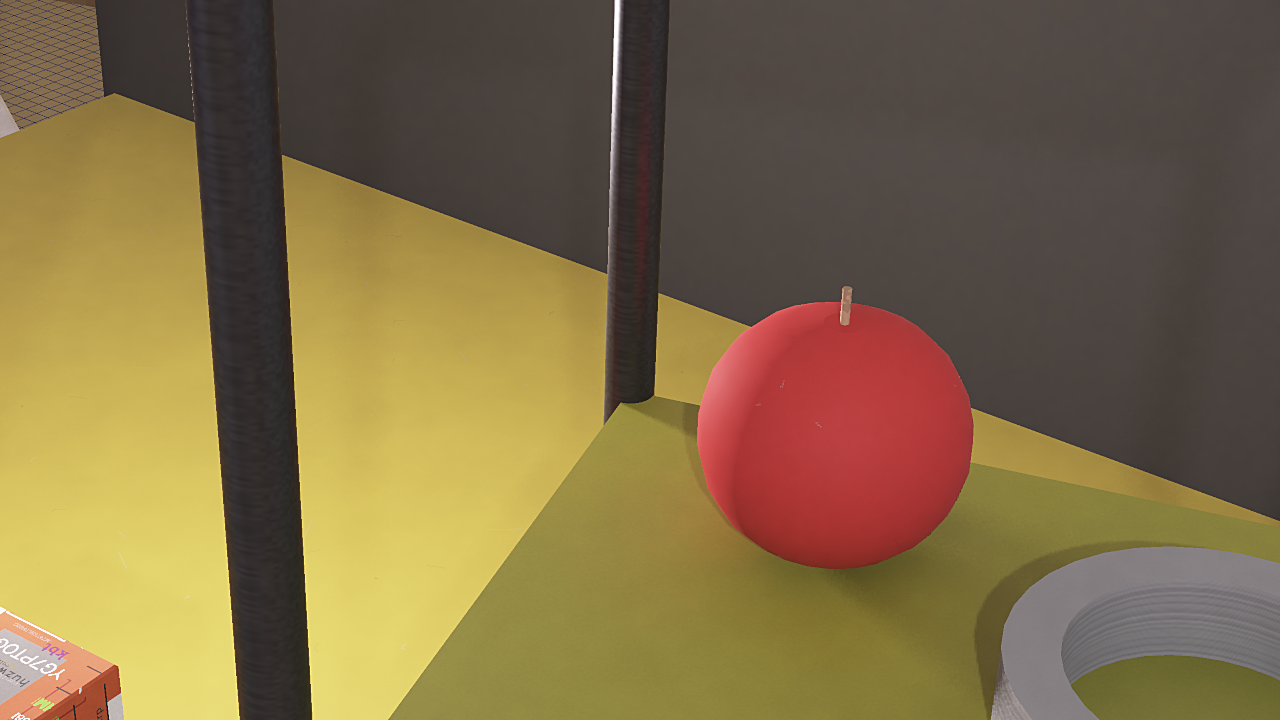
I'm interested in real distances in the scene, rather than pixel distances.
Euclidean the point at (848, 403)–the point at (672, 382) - 72.2 centimeters
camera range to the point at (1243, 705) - 54.8 centimeters
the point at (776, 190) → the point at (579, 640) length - 74.7 centimeters
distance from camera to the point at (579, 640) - 56.3 centimeters
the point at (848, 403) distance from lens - 55.4 centimeters
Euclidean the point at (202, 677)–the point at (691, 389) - 36.3 centimeters
